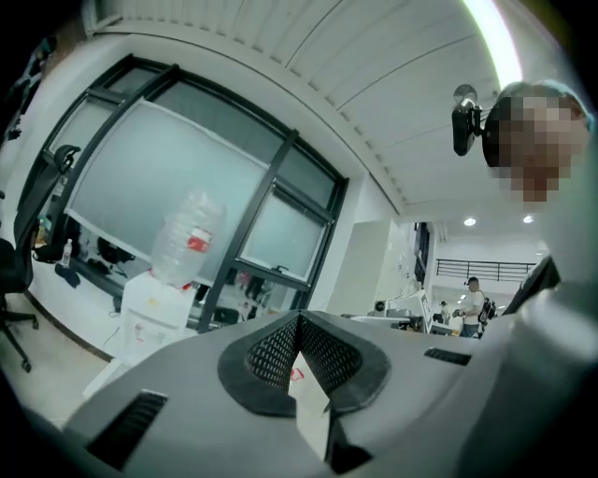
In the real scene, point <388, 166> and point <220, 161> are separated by 199.5 cm, point to point.
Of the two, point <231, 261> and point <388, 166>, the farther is point <388, 166>.
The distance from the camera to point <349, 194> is 161.0 cm.
